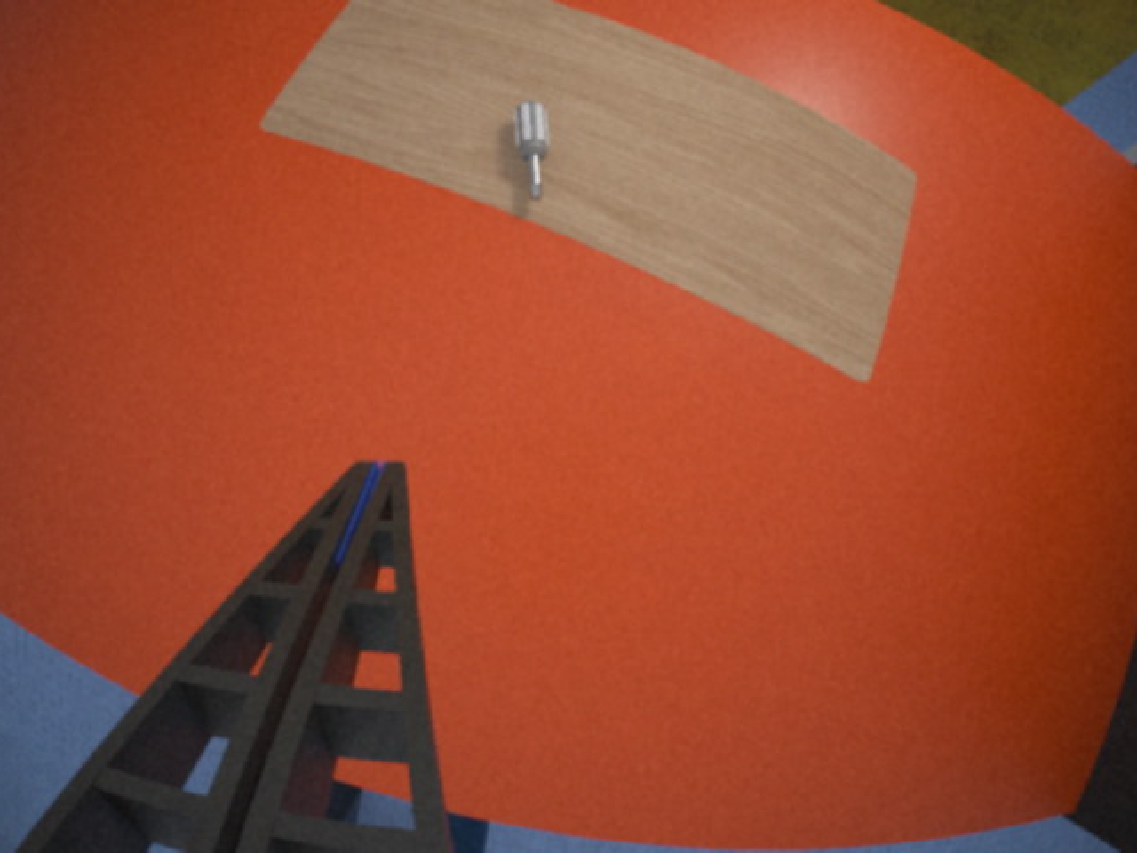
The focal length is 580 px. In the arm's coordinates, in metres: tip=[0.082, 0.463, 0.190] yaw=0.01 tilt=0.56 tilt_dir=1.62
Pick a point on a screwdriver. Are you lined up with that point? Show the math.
Screwdriver: at (532, 143)
Where the gripper would land: (489, 471)
Offset right in the image ≈ 0.026 m
Offset up in the image ≈ 0.220 m
Image right, in the arm's axes = (cos(yaw), sin(yaw)) = (cos(0.01), sin(0.01)) = (1.000, 0.010)
Image up, in the arm's axes = (-sin(yaw), cos(yaw)) = (-0.010, 1.000)
Move = offset right × image right + offset up × image up = 0.026 × (1.000, 0.010) + 0.220 × (-0.010, 1.000) = (0.024, 0.220) m
Goal = tip + move = (0.082, 0.463) + (0.024, 0.220) = (0.106, 0.683) m
Distance to move = √(0.024² + 0.220²) = 0.221 m
Lined up (within 0.02 m)? 0.221 ≥ 0.02, so no
